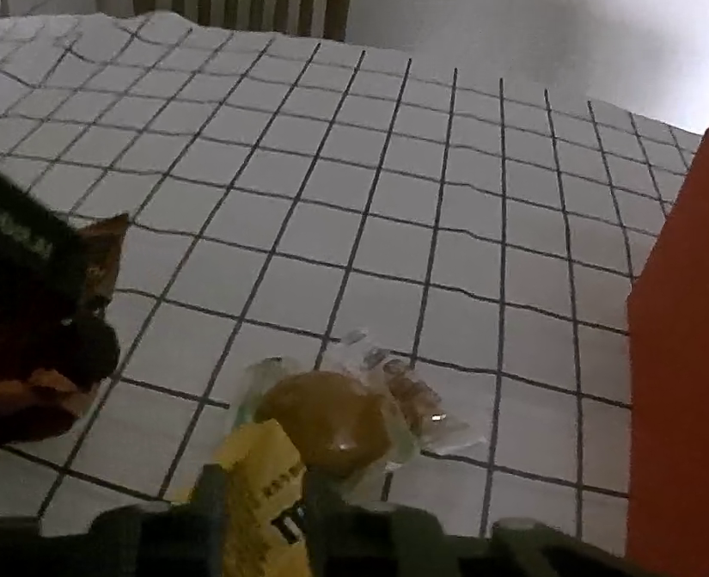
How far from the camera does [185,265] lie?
0.982 feet

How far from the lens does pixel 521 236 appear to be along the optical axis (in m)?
0.35

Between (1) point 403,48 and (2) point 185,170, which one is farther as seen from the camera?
(1) point 403,48

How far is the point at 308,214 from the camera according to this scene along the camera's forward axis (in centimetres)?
33.9

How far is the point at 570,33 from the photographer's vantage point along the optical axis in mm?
1064

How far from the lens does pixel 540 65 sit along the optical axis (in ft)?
3.67

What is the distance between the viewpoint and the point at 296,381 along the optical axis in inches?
8.83

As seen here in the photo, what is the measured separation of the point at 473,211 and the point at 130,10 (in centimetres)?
106.1

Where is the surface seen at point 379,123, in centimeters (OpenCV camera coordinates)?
(1.8, -11.1, 42.3)

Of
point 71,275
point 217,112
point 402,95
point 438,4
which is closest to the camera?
point 71,275

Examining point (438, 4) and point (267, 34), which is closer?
point (267, 34)

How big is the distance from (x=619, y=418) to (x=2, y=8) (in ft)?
3.26

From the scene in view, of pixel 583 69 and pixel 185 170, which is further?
pixel 583 69

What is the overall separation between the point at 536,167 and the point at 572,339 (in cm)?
15.4

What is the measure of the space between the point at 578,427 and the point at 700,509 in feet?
0.29

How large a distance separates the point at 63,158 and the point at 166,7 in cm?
89.8

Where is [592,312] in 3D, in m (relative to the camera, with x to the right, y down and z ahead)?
(0.122, 0.011, 0.311)

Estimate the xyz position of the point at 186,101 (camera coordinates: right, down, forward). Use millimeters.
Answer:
(-114, -131, 421)

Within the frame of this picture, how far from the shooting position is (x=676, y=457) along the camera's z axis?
0.20 metres

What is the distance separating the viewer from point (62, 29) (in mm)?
504

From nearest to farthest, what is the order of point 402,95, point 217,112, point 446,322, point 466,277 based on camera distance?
point 446,322 → point 466,277 → point 217,112 → point 402,95

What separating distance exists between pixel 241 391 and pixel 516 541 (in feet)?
0.58

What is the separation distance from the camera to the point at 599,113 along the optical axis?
1.598ft
